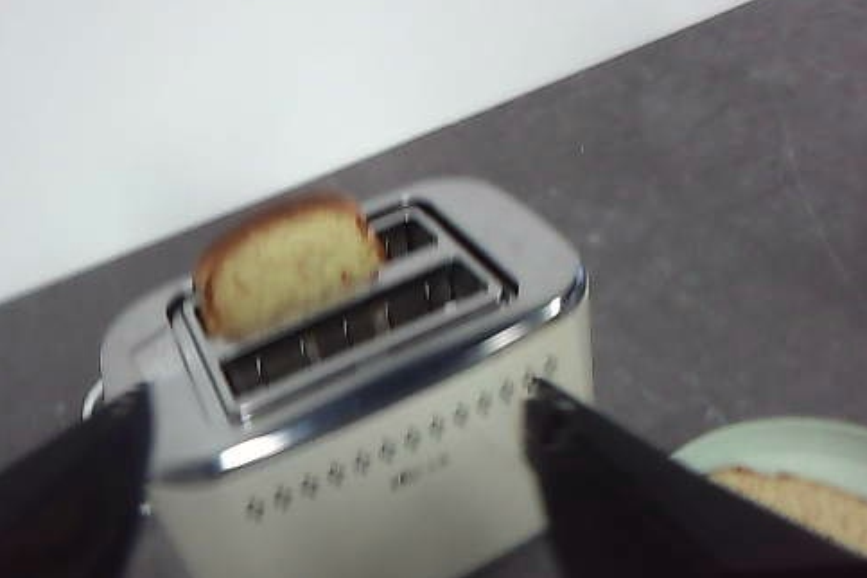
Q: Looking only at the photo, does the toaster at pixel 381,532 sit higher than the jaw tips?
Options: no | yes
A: no
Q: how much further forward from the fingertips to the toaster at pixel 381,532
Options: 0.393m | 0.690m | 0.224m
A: 0.224m
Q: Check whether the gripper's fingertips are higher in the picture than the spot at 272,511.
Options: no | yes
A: yes
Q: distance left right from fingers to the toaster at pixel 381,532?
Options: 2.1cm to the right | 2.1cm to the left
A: 2.1cm to the right
